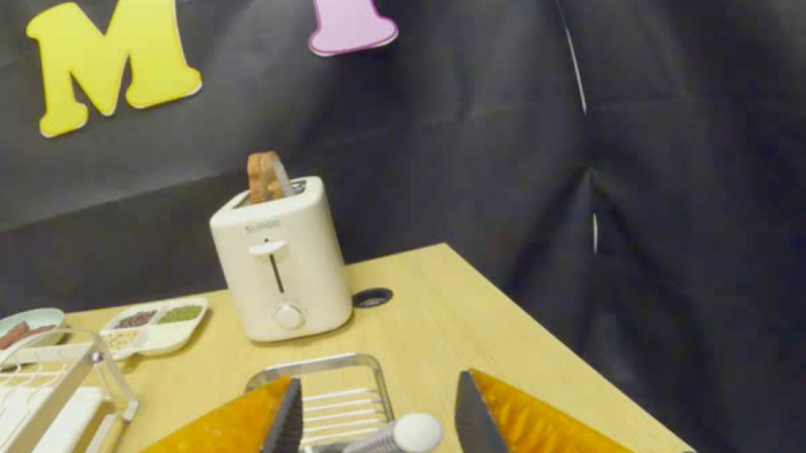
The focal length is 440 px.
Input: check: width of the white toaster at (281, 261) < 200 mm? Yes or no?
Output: Yes.
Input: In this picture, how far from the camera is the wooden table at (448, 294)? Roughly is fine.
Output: Roughly 459 mm.
